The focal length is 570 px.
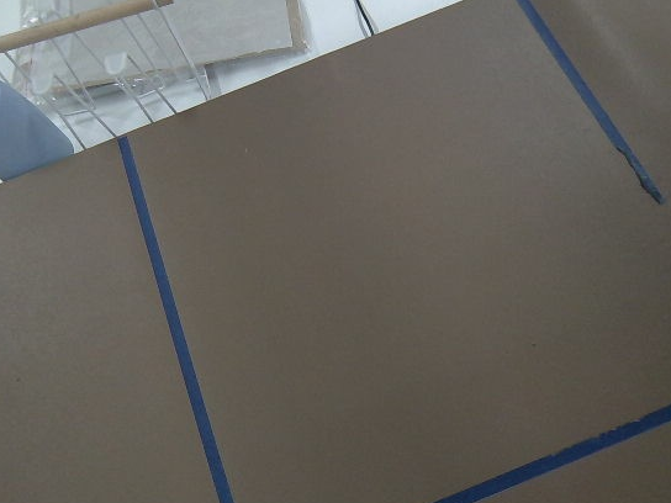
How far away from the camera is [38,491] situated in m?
0.441

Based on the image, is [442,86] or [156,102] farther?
[156,102]

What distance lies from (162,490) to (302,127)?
326mm

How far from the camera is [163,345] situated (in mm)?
471

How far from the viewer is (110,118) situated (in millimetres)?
638

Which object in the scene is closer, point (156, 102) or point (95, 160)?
point (95, 160)

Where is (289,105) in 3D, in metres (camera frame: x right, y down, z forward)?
(-0.043, -0.136, 0.536)

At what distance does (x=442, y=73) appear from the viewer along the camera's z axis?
53.0cm

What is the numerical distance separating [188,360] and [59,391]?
0.110 metres

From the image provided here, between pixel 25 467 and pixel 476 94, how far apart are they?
1.615ft

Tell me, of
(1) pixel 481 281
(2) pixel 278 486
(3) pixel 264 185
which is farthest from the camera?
(3) pixel 264 185

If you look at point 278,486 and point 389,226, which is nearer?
point 278,486

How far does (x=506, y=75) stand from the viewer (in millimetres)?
522

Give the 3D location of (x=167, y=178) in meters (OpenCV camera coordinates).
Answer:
(-0.154, -0.067, 0.523)

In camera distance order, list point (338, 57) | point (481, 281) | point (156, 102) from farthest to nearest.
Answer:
point (156, 102) → point (338, 57) → point (481, 281)

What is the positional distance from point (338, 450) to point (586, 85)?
1.235ft

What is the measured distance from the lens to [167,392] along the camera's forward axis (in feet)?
1.500

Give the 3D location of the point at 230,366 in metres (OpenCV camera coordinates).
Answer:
(-0.085, 0.093, 0.459)

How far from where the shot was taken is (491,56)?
0.531 m

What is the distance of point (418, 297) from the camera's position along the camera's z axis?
1.517 ft

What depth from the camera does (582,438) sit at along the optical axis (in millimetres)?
415

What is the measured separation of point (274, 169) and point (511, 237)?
21.2 centimetres

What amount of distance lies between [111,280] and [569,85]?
1.432 feet
